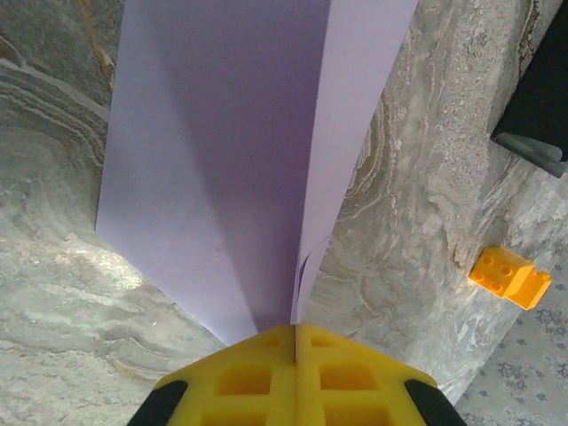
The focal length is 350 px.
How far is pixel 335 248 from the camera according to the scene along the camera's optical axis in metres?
0.174

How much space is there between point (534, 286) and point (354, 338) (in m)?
0.264

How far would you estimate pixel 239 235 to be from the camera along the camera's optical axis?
0.414 ft

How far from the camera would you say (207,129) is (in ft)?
0.330

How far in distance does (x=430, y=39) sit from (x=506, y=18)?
0.058 metres

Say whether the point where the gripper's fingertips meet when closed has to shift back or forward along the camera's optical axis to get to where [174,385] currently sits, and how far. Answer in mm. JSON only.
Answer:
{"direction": "back", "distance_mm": 31}

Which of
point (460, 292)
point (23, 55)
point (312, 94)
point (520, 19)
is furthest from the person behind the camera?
point (460, 292)

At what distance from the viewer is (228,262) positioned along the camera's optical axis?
13.0 centimetres

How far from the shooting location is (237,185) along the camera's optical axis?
0.379ft

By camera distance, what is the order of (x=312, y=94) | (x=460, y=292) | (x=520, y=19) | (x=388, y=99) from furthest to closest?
(x=460, y=292) → (x=520, y=19) → (x=388, y=99) → (x=312, y=94)

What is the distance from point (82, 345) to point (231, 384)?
2.88 inches

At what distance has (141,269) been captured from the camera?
11.6 centimetres

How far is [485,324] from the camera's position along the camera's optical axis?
1.449 ft

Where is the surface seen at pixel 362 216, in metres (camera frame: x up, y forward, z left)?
(-0.001, 0.175, -0.037)

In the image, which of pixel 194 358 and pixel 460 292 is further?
pixel 460 292

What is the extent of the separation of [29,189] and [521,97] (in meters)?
0.244

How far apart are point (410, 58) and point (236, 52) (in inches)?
3.30

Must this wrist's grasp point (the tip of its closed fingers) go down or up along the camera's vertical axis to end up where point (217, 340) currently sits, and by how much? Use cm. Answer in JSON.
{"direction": "down", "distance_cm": 2.1}

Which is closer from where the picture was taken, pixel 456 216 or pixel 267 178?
pixel 267 178

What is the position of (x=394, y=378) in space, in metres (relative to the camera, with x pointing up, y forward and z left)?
(-0.030, 0.062, -0.019)

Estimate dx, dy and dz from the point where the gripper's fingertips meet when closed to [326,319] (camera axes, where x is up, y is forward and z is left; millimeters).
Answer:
(-26, 108, -20)

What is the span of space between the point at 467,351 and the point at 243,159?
0.462 m

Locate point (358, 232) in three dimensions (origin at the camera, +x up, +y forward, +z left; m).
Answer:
(-0.010, 0.180, -0.036)

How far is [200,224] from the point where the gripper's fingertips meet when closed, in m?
0.050

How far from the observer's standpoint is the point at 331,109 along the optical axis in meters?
0.129

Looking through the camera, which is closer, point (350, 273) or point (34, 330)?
point (34, 330)

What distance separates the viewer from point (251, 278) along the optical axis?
0.456 ft
